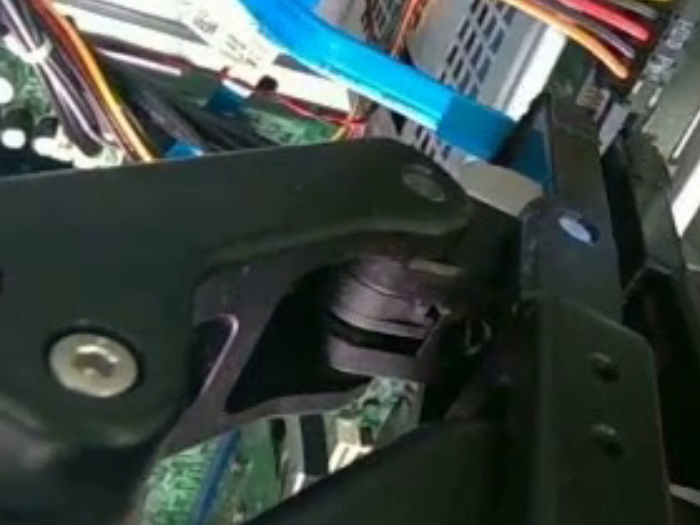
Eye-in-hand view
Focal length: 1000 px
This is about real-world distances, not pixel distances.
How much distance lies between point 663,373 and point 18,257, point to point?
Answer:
7.4 cm
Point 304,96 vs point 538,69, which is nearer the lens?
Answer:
Point 538,69
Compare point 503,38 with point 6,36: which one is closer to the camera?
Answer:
Point 503,38
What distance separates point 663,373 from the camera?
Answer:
11.8 cm
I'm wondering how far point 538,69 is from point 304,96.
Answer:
13.7 cm
